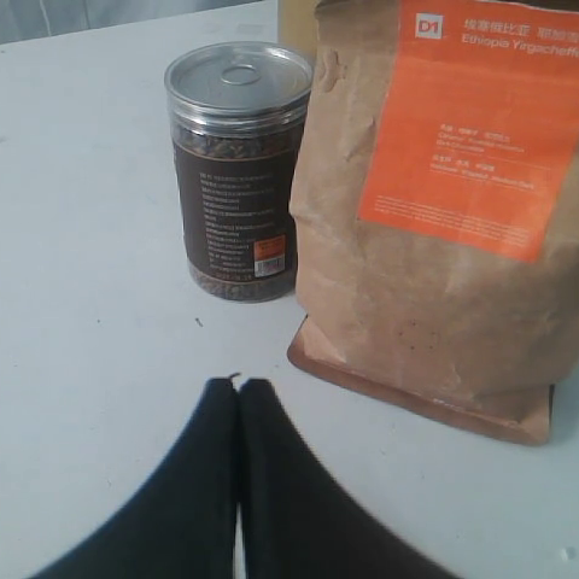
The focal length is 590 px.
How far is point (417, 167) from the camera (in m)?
0.218
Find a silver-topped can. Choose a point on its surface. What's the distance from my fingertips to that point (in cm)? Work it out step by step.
Where the fingertips would meet: pixel (239, 421), depth ≈ 12.0 cm
Silver-topped can: pixel (239, 169), depth ≈ 27.1 cm
Forward = object depth - fingertip depth = 27.1 - 12.0 = 15.1 cm
Right of the fingertips ≈ 0.2 cm
Down from the fingertips ≈ -7.4 cm
Total distance = √(forward² + right² + down²) = √(15.1² + 0.2² + (-7.4)²) = 16.8 cm
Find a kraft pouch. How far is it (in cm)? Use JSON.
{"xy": [449, 206], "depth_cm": 21.6}
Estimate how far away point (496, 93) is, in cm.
19.9
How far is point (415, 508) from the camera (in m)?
0.235
